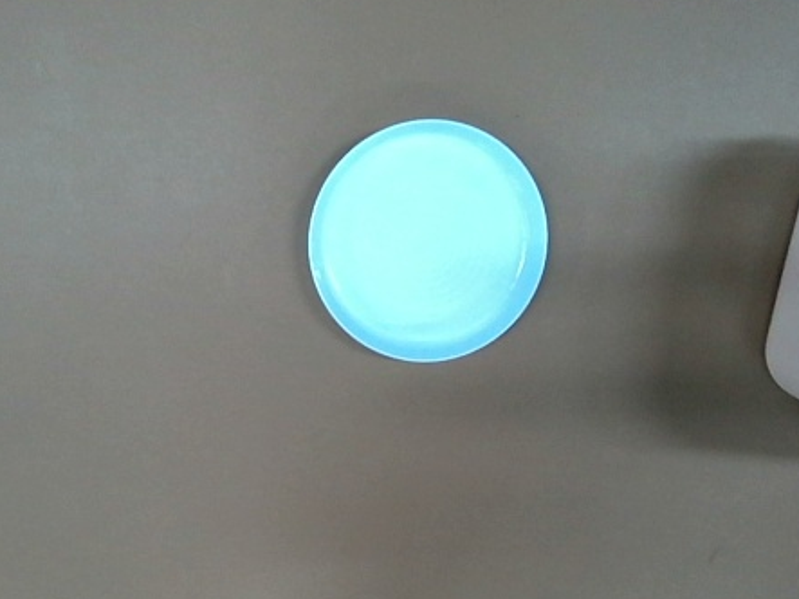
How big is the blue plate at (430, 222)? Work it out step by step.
True size ≈ 18.6 cm
Opposite edges: (342, 326), (513, 155)
Size in pixels = √((513 − 342)² + (326 − 155)²) = 242 px
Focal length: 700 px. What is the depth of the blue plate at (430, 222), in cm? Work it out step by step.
Distance = focal length × true size / size in pixels = 700 × 18.6 / 242 = 53.8 cm
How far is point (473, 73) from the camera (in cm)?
53.2
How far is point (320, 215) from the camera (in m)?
0.546
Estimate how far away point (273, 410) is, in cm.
59.8
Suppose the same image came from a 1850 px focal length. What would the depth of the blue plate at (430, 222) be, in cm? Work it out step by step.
Distance = focal length × true size / size in pixels = 1850 × 18.6 / 242 = 142.2 cm
